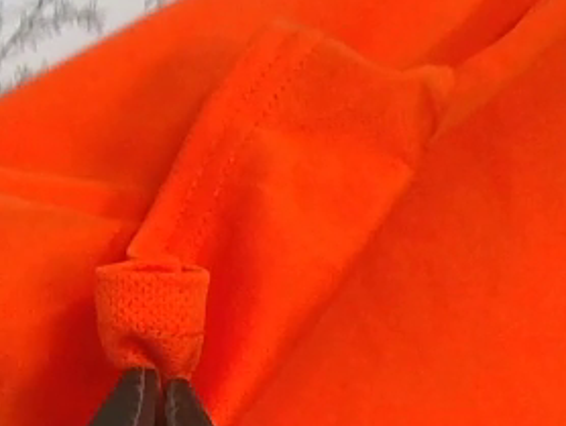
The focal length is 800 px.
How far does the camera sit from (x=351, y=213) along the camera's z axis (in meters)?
0.204

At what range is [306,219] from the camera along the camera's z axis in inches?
7.77

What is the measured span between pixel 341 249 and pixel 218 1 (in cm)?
10.6

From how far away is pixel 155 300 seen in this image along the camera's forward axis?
0.147 m

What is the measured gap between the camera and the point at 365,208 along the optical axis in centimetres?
20.7

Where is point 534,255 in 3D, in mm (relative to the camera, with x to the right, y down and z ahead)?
(89, 16, 301)

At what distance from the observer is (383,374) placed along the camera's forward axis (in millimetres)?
272

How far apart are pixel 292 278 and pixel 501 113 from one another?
150 mm

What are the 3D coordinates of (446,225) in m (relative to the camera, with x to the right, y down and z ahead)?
(0.056, 0.005, 0.292)

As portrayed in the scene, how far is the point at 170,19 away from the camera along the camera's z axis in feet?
0.852

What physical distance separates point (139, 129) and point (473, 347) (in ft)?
0.453

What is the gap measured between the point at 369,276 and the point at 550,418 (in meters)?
0.083

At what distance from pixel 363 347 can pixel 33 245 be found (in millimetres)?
133

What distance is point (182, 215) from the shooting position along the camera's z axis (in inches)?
7.36

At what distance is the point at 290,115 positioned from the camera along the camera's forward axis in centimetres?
20.7

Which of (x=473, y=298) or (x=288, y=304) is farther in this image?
(x=473, y=298)

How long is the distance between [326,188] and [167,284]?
0.067 m

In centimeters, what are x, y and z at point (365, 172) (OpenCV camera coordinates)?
(2.0, -1.0, 21.2)

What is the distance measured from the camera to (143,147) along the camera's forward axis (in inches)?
9.26
